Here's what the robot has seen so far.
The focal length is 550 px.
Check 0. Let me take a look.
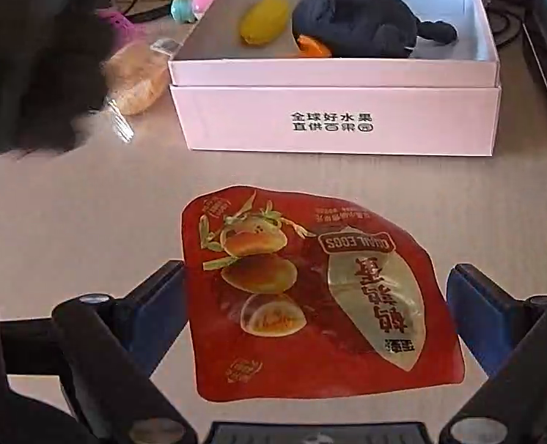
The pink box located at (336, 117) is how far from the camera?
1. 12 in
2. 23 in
1
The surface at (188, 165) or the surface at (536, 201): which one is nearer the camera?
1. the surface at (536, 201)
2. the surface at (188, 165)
1
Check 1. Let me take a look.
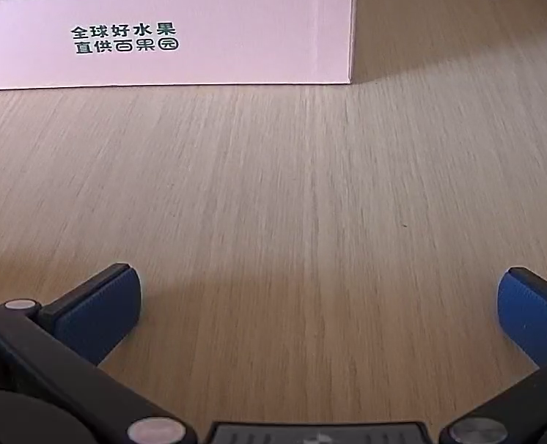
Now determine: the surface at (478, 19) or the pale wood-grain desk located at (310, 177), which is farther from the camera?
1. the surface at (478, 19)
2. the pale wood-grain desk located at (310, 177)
1
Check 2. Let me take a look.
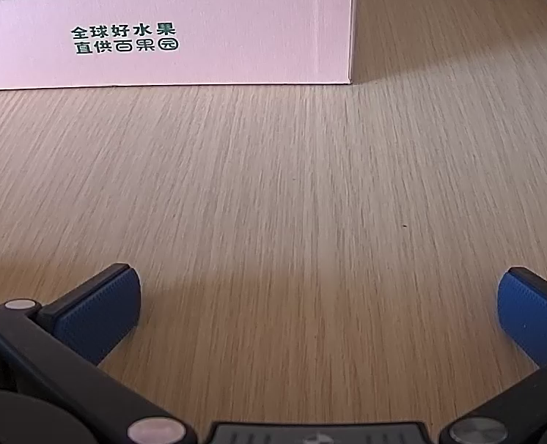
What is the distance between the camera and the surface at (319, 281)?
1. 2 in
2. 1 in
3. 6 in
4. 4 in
3
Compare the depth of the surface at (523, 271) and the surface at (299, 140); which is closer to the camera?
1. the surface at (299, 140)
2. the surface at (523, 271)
2
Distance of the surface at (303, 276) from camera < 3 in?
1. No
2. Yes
1
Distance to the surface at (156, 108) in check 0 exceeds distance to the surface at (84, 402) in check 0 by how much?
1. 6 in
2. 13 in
2
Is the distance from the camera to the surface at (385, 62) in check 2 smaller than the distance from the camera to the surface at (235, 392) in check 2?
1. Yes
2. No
2
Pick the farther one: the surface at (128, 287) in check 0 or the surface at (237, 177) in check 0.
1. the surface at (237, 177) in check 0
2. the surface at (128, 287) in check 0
1
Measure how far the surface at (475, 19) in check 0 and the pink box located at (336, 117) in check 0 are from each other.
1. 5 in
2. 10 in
1
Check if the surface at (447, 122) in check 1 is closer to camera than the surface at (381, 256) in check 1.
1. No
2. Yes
1
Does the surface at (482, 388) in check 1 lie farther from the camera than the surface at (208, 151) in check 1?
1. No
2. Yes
1
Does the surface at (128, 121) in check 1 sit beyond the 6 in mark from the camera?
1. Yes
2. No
1
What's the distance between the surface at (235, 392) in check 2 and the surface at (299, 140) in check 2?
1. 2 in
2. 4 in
2
